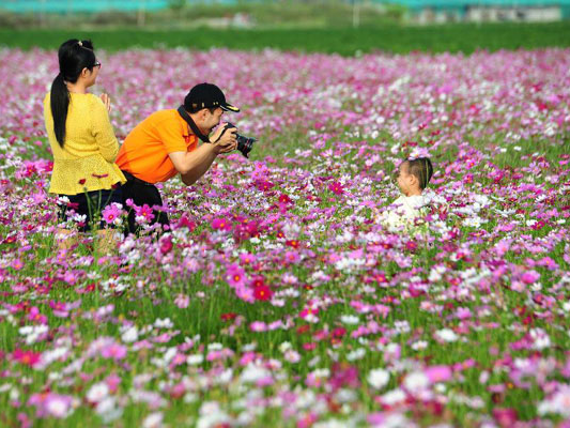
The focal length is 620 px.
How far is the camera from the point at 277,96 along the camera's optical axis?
36.9ft

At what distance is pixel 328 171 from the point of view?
671 cm

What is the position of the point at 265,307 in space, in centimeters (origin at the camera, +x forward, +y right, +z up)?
(348, -11, -52)

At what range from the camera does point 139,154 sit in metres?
4.79

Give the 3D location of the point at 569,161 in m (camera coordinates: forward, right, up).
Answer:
(6.82, 3.13, 0.58)

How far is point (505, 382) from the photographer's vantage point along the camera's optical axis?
2.73 m

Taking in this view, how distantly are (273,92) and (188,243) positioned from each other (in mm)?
9383

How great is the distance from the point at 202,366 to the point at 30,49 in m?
29.3

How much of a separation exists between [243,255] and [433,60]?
1653cm

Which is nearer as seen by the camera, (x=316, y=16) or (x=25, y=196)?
(x=25, y=196)

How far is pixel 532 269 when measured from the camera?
11.7 feet

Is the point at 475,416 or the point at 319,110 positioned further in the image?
the point at 319,110

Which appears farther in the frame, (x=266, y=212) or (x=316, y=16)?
(x=316, y=16)

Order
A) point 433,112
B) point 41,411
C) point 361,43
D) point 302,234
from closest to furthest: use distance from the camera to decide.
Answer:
point 41,411 < point 302,234 < point 433,112 < point 361,43

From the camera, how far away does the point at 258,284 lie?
326 centimetres

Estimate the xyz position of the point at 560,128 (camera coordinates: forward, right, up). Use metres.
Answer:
(8.45, 3.76, 1.16)

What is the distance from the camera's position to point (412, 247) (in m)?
3.78

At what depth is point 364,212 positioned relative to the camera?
17.6ft

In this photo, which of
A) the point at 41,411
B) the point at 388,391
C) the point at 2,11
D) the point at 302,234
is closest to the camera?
the point at 41,411

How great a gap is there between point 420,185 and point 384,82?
8822mm

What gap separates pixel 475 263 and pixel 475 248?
0.74 meters

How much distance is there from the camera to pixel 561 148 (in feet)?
25.6

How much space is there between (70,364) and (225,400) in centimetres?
82
